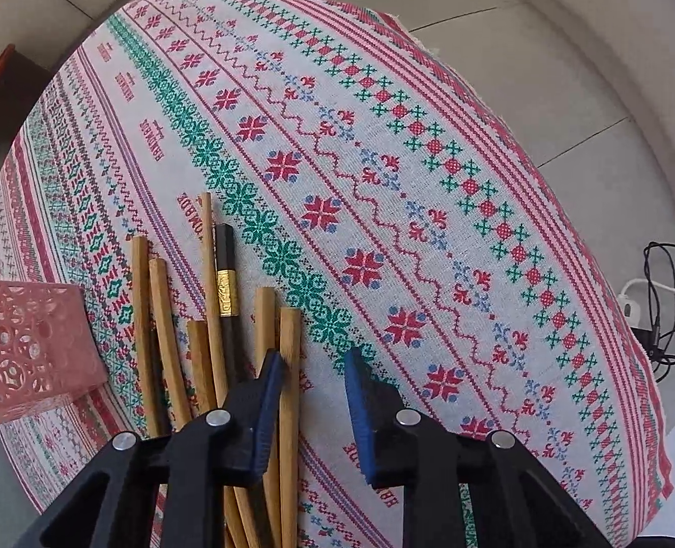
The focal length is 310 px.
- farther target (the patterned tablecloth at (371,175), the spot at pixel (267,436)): The patterned tablecloth at (371,175).
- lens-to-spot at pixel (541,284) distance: 11.1 centimeters.
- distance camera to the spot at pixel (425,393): 11.8 centimeters.
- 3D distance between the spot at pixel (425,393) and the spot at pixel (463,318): 3.4 centimeters.
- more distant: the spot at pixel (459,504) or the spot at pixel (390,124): The spot at pixel (390,124).
